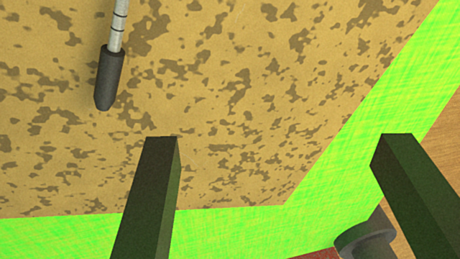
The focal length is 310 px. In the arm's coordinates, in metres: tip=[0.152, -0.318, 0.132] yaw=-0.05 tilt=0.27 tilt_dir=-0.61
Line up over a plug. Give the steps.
Plug: pixel (111, 60)
Spot straight below the gripper: (212, 9)
Error right in the image: about -0.054 m
Error up in the image: about -0.014 m
Image right, in the arm's axes = (cos(yaw), sin(yaw)) = (cos(-0.05), sin(-0.05)) = (0.999, -0.050)
Image up, in the arm's axes = (-sin(yaw), cos(yaw)) = (0.050, 0.999)
Move = error right * image right + error up * image up = -0.054 * (0.999, -0.050) + (-0.014) * (0.050, 0.999) = (-0.055, -0.011) m
Target = tip + move = (0.152, -0.318) + (-0.055, -0.011) = (0.097, -0.329) m
Distance to move = sqrt((-0.055)^2 + (-0.011)^2) = 0.056 m
Lined up to begin with (within 0.02 m)? 0.056 >= 0.02, so no
